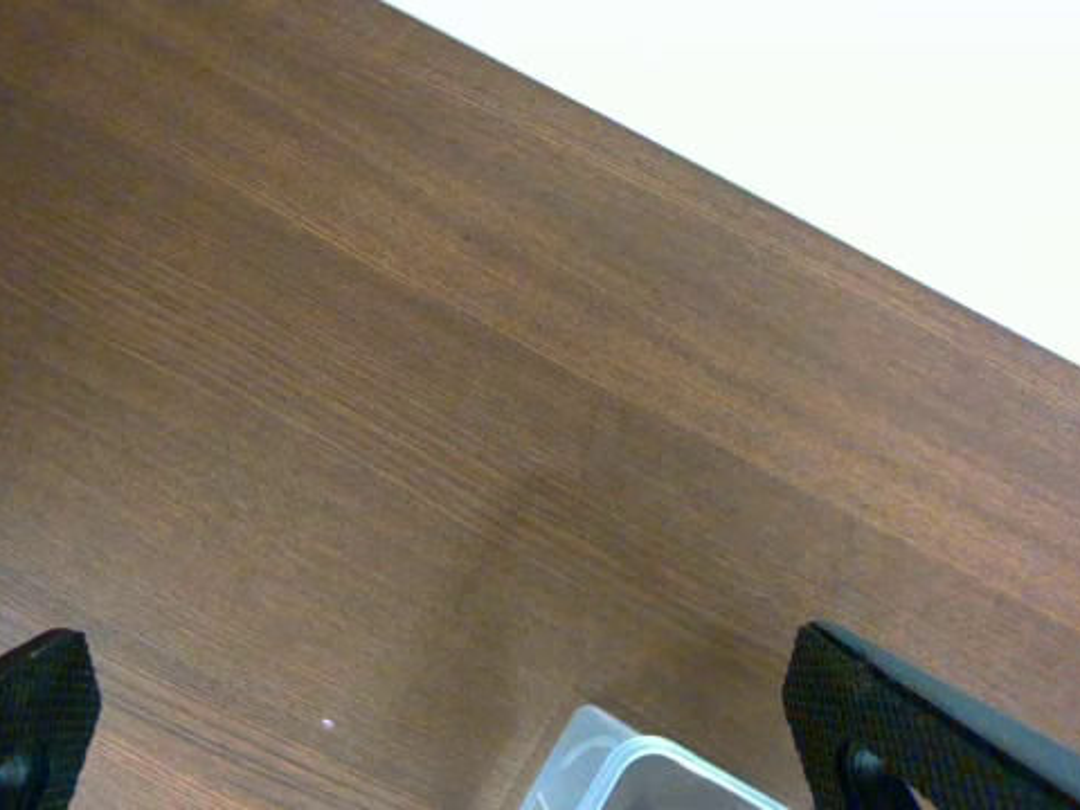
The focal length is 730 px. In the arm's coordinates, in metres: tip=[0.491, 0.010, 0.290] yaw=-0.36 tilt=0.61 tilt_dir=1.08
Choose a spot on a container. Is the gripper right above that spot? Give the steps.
Container: at (617, 768)
Going straight down, the gripper lands at: (395, 553)
Gap right in the picture ≈ 0.088 m
Gap up in the picture ≈ -0.079 m
Picture right, in the arm's axes = (cos(yaw), sin(yaw)) = (cos(-0.36), sin(-0.36)) = (0.936, -0.352)
Picture up, in the arm's axes = (-sin(yaw), cos(yaw)) = (0.352, 0.936)
Move = gap right × picture right + gap up × picture up = 0.088 × (0.936, -0.352) + (-0.079) × (0.352, 0.936) = (0.055, -0.105) m
Goal = tip + move = (0.491, 0.010) + (0.055, -0.105) = (0.546, -0.095) m
Distance to move = √(0.055² + (-0.105)²) = 0.119 m
Lined up (within 0.02 m)? 0.119 ≥ 0.02, so no
